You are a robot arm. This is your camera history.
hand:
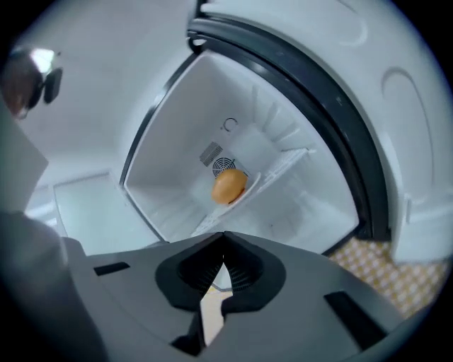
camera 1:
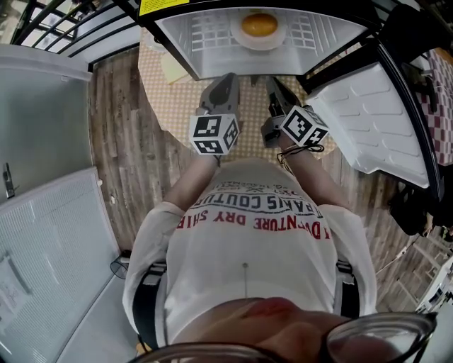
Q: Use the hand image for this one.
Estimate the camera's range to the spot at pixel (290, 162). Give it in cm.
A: roughly 17.1 cm
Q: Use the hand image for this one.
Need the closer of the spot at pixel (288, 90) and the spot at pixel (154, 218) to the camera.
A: the spot at pixel (288, 90)
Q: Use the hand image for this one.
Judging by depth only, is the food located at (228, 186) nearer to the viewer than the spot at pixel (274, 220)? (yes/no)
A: yes
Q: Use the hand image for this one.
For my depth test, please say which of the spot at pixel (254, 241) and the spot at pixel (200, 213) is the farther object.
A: the spot at pixel (200, 213)
